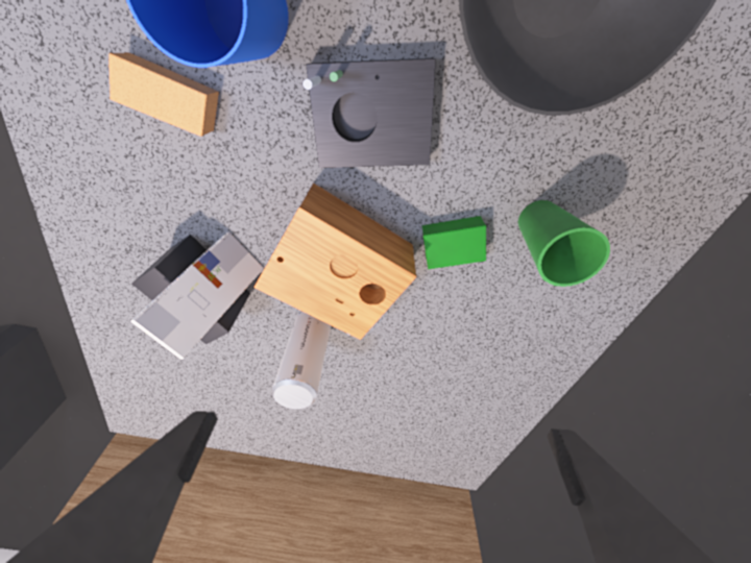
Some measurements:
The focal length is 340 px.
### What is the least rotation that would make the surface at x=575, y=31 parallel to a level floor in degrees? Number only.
10

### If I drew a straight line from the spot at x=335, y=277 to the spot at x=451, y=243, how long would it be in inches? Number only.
5.5

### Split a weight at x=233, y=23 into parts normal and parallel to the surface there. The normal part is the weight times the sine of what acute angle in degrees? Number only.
90

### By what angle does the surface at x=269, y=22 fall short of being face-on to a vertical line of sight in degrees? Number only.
89

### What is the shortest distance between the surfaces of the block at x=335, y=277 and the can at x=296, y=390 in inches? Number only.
1.8

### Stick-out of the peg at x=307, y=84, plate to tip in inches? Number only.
1.8

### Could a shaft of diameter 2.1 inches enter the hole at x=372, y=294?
nope

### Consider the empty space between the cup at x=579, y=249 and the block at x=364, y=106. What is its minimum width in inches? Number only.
5.0

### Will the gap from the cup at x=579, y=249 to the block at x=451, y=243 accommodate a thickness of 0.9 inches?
yep

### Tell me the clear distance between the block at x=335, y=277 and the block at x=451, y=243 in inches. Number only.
0.6

